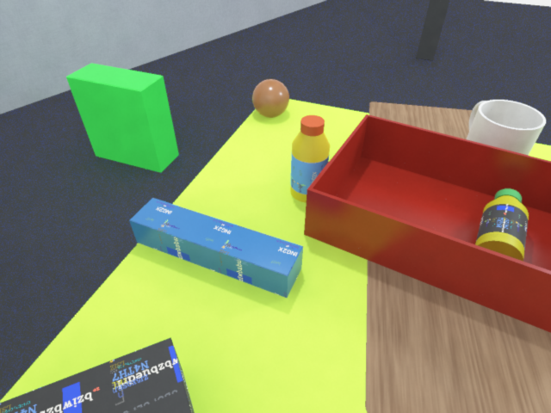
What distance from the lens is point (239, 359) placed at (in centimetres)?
37.0

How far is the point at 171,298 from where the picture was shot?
0.42m

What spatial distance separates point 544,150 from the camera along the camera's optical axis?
2.080 feet

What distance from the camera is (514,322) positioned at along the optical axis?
1.310 ft

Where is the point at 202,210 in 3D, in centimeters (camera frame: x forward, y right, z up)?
(52.5, -9.9, -0.5)

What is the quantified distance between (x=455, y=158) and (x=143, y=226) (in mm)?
425

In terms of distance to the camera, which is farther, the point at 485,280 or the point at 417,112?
the point at 417,112

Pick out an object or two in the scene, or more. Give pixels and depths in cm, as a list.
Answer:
- box (219, 246): 42.3 cm
- bottle (504, 224): 43.2 cm
- ball (270, 98): 66.3 cm

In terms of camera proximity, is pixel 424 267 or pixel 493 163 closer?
pixel 424 267

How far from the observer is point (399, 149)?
572 millimetres

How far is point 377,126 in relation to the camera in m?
0.57

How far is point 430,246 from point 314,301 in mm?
135

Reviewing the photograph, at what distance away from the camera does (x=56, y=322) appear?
4.103 ft

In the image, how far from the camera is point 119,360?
1.004ft

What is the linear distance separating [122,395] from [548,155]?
68.6cm

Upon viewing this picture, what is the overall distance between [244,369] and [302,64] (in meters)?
2.73

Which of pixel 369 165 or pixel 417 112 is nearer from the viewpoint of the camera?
pixel 369 165

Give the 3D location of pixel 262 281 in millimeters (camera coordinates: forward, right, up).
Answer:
(420, -15, -82)
